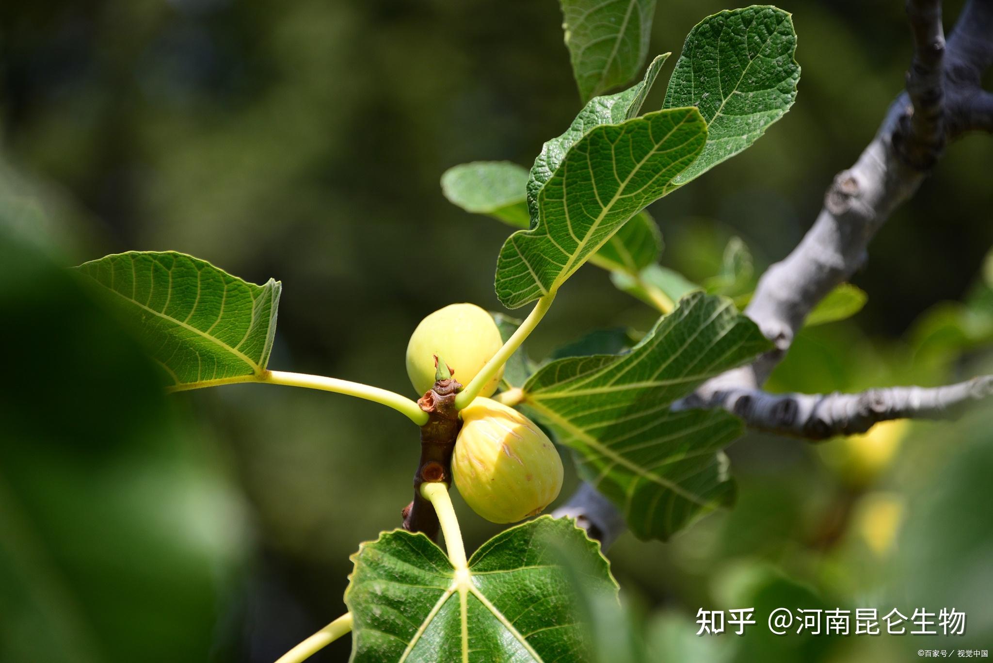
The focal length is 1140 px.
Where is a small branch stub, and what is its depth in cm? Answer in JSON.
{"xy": [435, 449], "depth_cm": 39.4}
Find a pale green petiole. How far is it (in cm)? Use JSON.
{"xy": [326, 387], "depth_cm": 39.2}
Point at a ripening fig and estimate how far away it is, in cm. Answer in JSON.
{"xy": [504, 463], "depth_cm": 37.7}
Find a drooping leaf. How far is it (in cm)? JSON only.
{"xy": [644, 419], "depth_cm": 44.4}
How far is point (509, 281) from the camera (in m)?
0.38
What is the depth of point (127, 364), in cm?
21.1
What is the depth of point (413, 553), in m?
0.36
